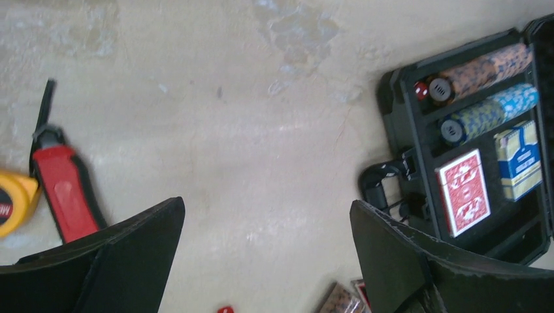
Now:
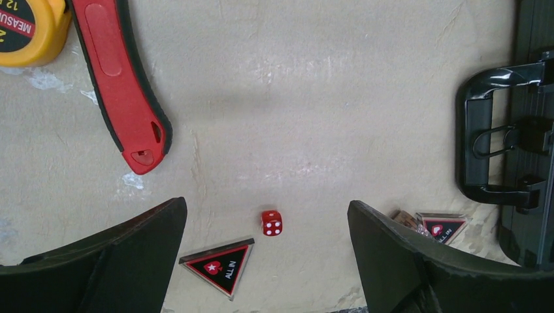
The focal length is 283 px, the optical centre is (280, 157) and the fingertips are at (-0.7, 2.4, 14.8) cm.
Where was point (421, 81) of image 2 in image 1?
[328, 179]
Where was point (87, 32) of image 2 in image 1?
[55, 202]
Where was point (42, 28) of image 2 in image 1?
[19, 206]
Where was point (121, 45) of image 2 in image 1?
[83, 206]
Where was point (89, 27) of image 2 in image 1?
[57, 198]
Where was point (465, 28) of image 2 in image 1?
[351, 137]
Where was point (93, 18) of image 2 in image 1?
[60, 192]
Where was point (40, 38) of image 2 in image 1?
[17, 213]
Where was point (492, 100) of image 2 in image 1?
[382, 186]
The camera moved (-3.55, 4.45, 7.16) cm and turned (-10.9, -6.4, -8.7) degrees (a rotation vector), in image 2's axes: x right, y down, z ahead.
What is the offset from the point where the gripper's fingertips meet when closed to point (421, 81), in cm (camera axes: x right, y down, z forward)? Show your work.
Match in image 1: (328, 179)
Lens distortion: small
Corrected for the turn = (328, 179) rotated by (10.9, 6.4, 8.7) degrees = (361, 135)
Disparity in x = 361 - 421 = -60 px
Pixels from centre = 361 - 280 = 81 px
Depth = (focal length * move right - pixels from centre * move ahead) / disparity = (283 * (-3.55) - 81 * 7.16) / (-60) = (-1004.65 - 579.96) / (-60) = -1584.61 / (-60) = 26.4 cm
Right of the camera ≈ 13.4 cm
Down from the camera ≈ -7.2 cm
Offset = (right, down, depth) - fingertips = (13.4, -7.2, 26.4) - (-0.7, 2.4, 14.8) = (14.1, -9.6, 11.6) cm
Would the fingertips close on that exact spot? no
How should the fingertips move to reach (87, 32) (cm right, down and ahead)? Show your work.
Match in image 1: (55, 202)
Lens distortion: small
Corrected for the turn = (55, 202) rotated by (10.9, 6.4, 8.7) degrees = (103, 117)
Disparity in y = 117 - 32 = 85 px
Pixels from centre = 117 - 157 = -40 px
Depth = (focal length * move down - pixels from centre * move ahead) / disparity = (283 * 4.45 - (-40) * 7.16) / 85 = (1259.35 - (-286.4)) / 85 = 1545.75 / 85 = 18.2 cm
Right of the camera ≈ -12.6 cm
Down from the camera ≈ -8.2 cm
Offset = (right, down, depth) - fingertips = (-12.6, -8.2, 18.2) - (-0.7, 2.4, 14.8) = (-11.9, -10.6, 3.4) cm
Would the fingertips close on that exact spot? no
